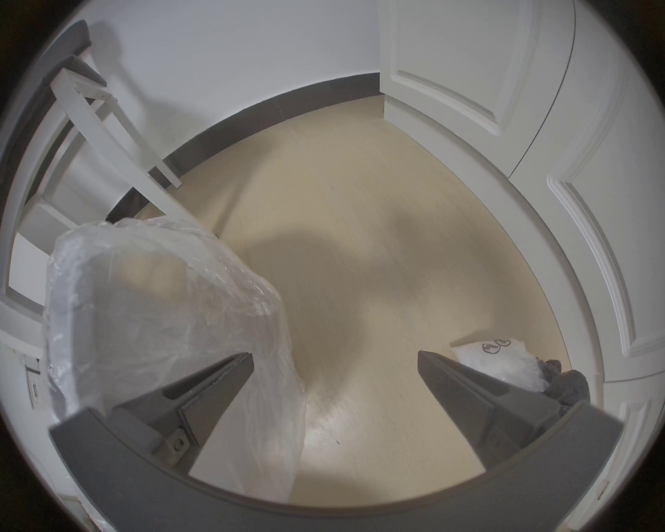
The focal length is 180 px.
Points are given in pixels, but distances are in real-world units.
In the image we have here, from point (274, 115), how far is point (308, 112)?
0.120 meters

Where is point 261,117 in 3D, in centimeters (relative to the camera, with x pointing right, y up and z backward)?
(-23.6, 49.7, -46.5)

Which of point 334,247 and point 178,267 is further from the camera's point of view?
point 178,267

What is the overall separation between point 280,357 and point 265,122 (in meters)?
0.687

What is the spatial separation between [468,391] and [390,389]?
197mm

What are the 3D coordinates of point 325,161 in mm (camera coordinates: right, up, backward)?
(-16, 244, -382)

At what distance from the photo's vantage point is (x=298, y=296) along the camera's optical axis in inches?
10.68

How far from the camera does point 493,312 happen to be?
217 millimetres

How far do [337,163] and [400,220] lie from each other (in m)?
0.201

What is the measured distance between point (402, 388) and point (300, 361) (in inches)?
5.73

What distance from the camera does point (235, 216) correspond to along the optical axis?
1.160ft

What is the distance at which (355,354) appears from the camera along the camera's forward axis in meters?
0.230

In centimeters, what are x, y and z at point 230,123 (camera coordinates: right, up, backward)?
(-32.7, 46.2, -43.3)

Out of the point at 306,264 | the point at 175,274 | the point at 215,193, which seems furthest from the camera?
the point at 215,193

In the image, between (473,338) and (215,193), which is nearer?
(473,338)

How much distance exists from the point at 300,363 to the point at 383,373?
4.58 inches

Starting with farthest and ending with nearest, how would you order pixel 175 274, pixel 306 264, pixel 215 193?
pixel 215 193 > pixel 175 274 > pixel 306 264

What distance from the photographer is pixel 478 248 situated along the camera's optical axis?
10.17 inches

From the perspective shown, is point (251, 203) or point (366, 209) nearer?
point (366, 209)

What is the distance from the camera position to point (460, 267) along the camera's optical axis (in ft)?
0.826

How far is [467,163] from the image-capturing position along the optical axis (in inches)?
10.75

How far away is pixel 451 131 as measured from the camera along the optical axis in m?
0.259

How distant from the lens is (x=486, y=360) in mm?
160
